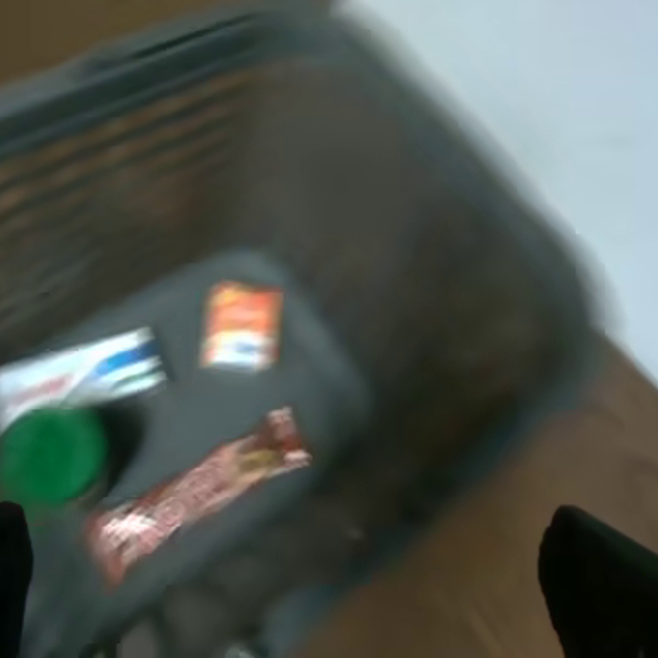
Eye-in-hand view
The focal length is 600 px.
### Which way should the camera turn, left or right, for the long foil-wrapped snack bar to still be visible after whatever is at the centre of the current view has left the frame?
left

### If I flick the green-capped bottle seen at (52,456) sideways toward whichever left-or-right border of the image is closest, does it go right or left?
left

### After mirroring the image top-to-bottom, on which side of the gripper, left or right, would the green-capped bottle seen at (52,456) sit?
left

